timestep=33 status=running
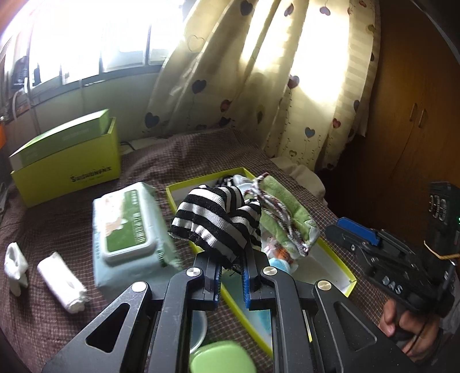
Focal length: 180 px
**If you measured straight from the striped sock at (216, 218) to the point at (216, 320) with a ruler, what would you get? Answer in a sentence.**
The distance is about 0.15 meters.

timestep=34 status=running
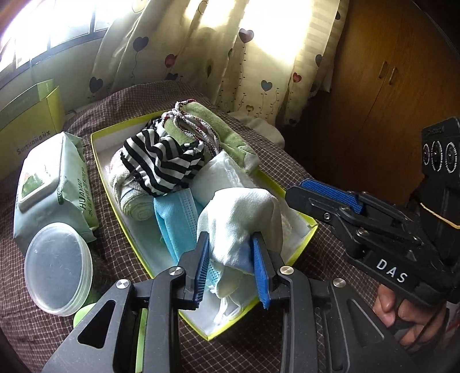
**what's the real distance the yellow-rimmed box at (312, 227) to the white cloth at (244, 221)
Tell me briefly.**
roughly 0.10 meters

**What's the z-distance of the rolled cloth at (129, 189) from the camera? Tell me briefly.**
Around 0.14 meters.

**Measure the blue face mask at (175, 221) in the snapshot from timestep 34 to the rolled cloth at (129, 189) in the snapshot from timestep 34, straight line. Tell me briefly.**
Straight line: 0.05 meters.

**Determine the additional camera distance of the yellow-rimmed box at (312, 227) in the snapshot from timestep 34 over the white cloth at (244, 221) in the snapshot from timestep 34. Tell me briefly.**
About 0.06 meters further away.

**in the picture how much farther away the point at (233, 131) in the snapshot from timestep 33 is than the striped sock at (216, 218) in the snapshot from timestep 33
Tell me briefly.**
Around 0.41 meters, I think.

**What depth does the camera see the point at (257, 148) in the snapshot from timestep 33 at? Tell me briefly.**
About 0.49 meters from the camera.

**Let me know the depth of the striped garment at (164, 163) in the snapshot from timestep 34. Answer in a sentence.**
That's 0.13 meters.

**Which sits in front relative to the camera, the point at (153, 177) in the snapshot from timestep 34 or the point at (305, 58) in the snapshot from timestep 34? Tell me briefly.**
the point at (153, 177) in the snapshot from timestep 34

